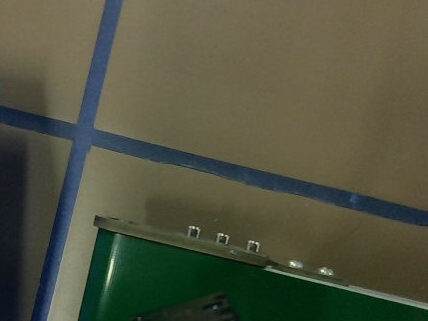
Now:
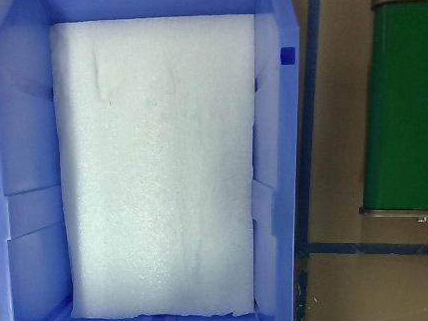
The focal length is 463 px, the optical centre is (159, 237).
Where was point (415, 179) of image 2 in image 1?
out of view
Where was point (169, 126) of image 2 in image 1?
out of view
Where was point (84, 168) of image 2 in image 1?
out of view
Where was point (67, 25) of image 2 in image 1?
out of view
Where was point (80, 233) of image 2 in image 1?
out of view
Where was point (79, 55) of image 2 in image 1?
out of view
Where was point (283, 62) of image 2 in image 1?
out of view
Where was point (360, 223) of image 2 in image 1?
out of view
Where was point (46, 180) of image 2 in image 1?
out of view
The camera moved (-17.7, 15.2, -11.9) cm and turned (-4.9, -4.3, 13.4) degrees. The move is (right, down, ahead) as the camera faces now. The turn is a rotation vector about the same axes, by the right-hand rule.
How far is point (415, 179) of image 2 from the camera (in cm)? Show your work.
Same point in image 1: out of view, so can't triangulate
Depth ≈ 35.0 cm
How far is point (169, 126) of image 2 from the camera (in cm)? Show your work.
Same point in image 1: out of view, so can't triangulate
Depth ≈ 39.8 cm
